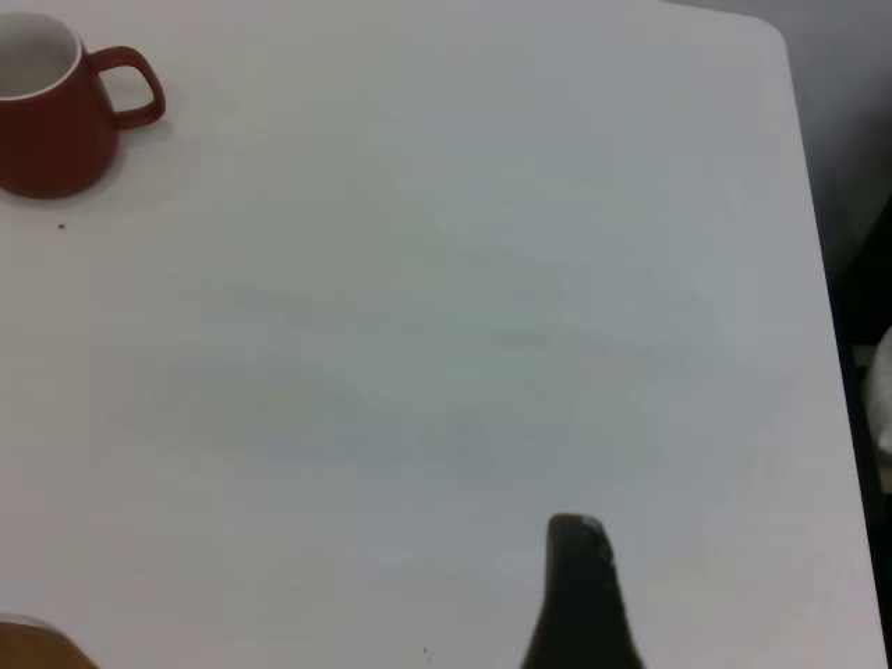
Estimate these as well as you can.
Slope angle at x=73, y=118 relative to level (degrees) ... 89
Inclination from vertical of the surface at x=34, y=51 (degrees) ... 16
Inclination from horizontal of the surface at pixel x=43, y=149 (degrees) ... 88
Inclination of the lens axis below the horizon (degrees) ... 59
